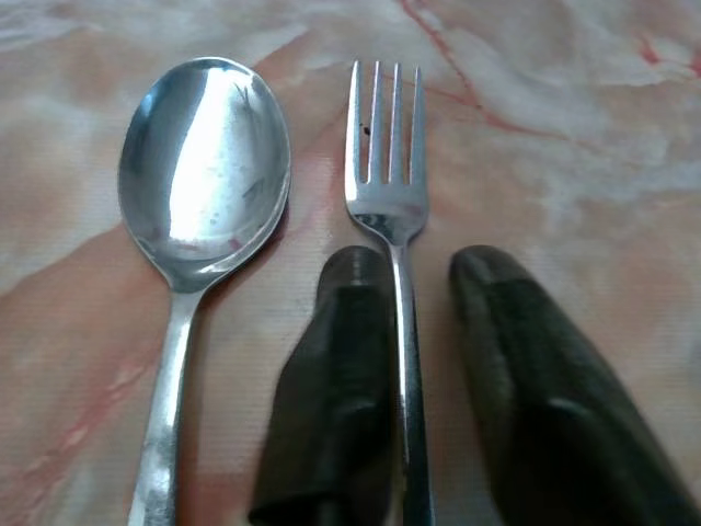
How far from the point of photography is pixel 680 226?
137 mm

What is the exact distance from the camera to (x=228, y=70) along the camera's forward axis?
0.11 metres

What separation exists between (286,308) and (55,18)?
129 millimetres

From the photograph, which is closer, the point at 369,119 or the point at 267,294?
the point at 267,294

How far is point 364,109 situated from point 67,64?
0.305 feet

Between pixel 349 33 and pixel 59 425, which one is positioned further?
pixel 349 33

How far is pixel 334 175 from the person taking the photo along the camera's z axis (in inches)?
4.94

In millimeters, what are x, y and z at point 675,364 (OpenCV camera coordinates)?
(84, 27, 111)

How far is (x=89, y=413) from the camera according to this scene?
0.09m

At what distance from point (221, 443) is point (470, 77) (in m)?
0.14

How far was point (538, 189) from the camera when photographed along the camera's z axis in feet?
0.44

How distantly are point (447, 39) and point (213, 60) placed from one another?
9.8cm

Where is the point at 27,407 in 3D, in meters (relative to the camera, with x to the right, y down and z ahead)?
(-0.064, 0.030, 0.088)

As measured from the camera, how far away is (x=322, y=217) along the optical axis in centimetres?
11.8

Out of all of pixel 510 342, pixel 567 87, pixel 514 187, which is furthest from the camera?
pixel 567 87

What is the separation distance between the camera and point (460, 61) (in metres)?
0.16

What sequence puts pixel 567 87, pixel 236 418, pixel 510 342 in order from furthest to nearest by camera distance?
pixel 567 87
pixel 236 418
pixel 510 342

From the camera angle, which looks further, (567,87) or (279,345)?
(567,87)

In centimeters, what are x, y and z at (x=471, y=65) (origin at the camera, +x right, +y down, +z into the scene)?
(4.6, -7.1, 16.2)

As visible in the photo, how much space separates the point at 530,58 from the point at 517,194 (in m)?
0.07

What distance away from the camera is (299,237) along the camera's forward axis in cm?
11.4

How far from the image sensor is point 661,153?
0.15 meters
